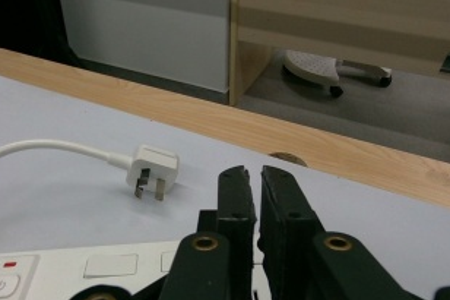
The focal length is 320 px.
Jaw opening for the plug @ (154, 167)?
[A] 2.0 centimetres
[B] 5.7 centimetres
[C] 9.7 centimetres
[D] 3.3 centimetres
[D]
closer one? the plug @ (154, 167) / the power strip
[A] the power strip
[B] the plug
[A]
